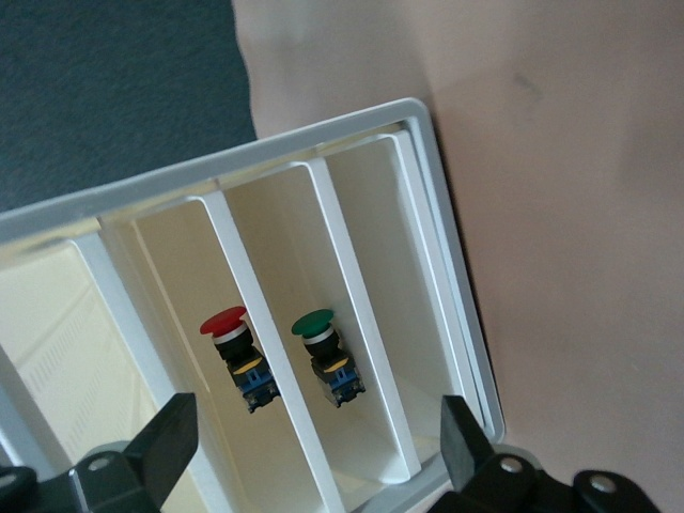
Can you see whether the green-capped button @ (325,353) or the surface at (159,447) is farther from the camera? The green-capped button @ (325,353) is the more distant one.
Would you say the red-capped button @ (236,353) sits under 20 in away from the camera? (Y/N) Y
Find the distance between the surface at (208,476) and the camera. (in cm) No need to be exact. About 25 cm from the camera.
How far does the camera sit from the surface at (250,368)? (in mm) 304 mm, roughly.
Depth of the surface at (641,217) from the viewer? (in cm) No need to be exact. Its depth is about 19 cm.
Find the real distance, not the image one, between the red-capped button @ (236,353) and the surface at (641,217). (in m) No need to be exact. Best guess: 0.26 m.
